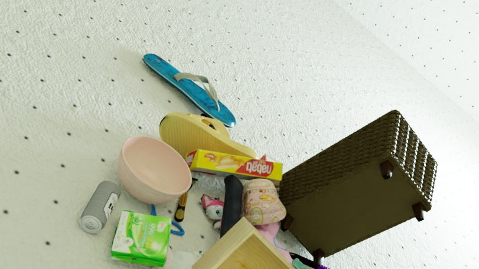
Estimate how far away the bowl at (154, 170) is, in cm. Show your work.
Edges: (117, 170), (190, 170)
True size parallel to the image plane: about 14.2 cm
Size in pixels = 190 - 117 = 73 px
Focal length: about 540 px
Depth = focal length * true size / size in pixels = 540 * 14.2 / 73 = 105.0 cm
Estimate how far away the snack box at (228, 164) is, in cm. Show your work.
Edges: (185, 159), (282, 172)
True size parallel to the image plane: about 21.3 cm
Size in pixels = sqrt((282 - 185)^2 + (172 - 159)^2) = 98 px
Depth = focal length * true size / size in pixels = 540 * 21.3 / 98 = 117.4 cm
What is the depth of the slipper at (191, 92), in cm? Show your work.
Edges: (150, 53), (234, 126)
True size parallel to the image plane: about 28.4 cm
Size in pixels = sqrt((234 - 150)^2 + (126 - 53)^2) = 111 px
Depth = focal length * true size / size in pixels = 540 * 28.4 / 111 = 138.2 cm
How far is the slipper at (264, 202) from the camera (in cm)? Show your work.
Edges: (264, 178), (264, 224)
True size parallel to the image plane: about 10.0 cm
Size in pixels = 224 - 178 = 46 px
Depth = focal length * true size / size in pixels = 540 * 10.0 / 46 = 117.4 cm
